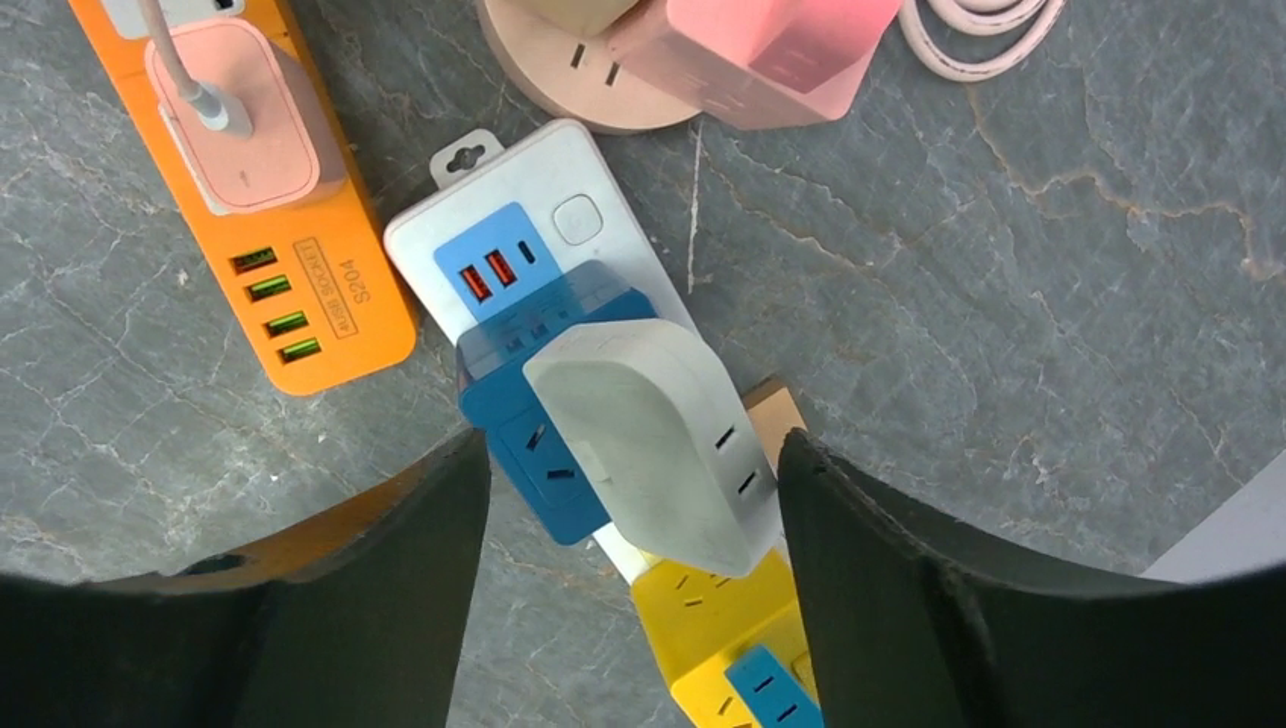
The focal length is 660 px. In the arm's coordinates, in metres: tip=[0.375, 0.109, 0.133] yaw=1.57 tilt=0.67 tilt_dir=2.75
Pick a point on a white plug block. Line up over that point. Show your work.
White plug block: at (654, 442)
Spot straight below the gripper: (632, 439)
Gap right in the image ~ 0.003 m
Gap up in the image ~ 0.002 m
Image right, in the arm's axes = (cos(yaw), sin(yaw)) = (cos(1.57), sin(1.57)) = (0.001, 1.000)
Image up, in the arm's axes = (-sin(yaw), cos(yaw)) = (-1.000, 0.001)
Move = gap right * image right + gap up * image up = 0.003 * (0.001, 1.000) + 0.002 * (-1.000, 0.001) = (-0.002, 0.003) m
New position = tip + move = (0.375, 0.109) + (-0.002, 0.003) = (0.373, 0.112) m
Length of the move = sqrt((-0.002)**2 + 0.003**2) = 0.004 m
Lined up to begin with (within 0.02 m)? 0.004 < 0.02, so yes
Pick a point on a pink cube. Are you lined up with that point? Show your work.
Pink cube: at (772, 53)
Spot straight below the gripper: (632, 439)
Gap right in the image ~ 0.034 m
Gap up in the image ~ 0.084 m
Image right, in the arm's axes = (cos(yaw), sin(yaw)) = (cos(1.57), sin(1.57)) = (0.001, 1.000)
Image up, in the arm's axes = (-sin(yaw), cos(yaw)) = (-1.000, 0.001)
Move = gap right * image right + gap up * image up = 0.034 * (0.001, 1.000) + 0.084 * (-1.000, 0.001) = (-0.084, 0.034) m
New position = tip + move = (0.375, 0.109) + (-0.084, 0.034) = (0.291, 0.143) m
Length of the move = sqrt((-0.084)**2 + 0.034**2) = 0.091 m
Lined up (within 0.02 m)? 0.091 >= 0.02, so no
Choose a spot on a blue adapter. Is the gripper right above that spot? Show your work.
Blue adapter: at (533, 442)
Spot straight below the gripper: (632, 439)
Gap right in the image ~ -0.018 m
Gap up in the image ~ -0.013 m
Image right, in the arm's axes = (cos(yaw), sin(yaw)) = (cos(1.57), sin(1.57)) = (0.001, 1.000)
Image up, in the arm's axes = (-sin(yaw), cos(yaw)) = (-1.000, 0.001)
Move = gap right * image right + gap up * image up = -0.018 * (0.001, 1.000) + (-0.013) * (-1.000, 0.001) = (0.013, -0.018) m
New position = tip + move = (0.375, 0.109) + (0.013, -0.018) = (0.388, 0.091) m
Length of the move = sqrt(0.013**2 + (-0.018)**2) = 0.022 m
Lined up (within 0.02 m)? 0.022 >= 0.02, so no
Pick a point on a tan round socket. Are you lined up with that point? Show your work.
Tan round socket: at (577, 76)
Spot straight below the gripper: (632, 439)
Gap right in the image ~ 0.009 m (measured in the arm's xy plane; from this camera angle, the point appears left of the landing spot)
Gap up in the image ~ 0.090 m
Image right, in the arm's axes = (cos(yaw), sin(yaw)) = (cos(1.57), sin(1.57)) = (0.001, 1.000)
Image up, in the arm's axes = (-sin(yaw), cos(yaw)) = (-1.000, 0.001)
Move = gap right * image right + gap up * image up = 0.009 * (0.001, 1.000) + 0.090 * (-1.000, 0.001) = (-0.090, 0.009) m
New position = tip + move = (0.375, 0.109) + (-0.090, 0.009) = (0.285, 0.118) m
Length of the move = sqrt((-0.090)**2 + 0.009**2) = 0.090 m
Lined up (within 0.02 m)? 0.090 >= 0.02, so no
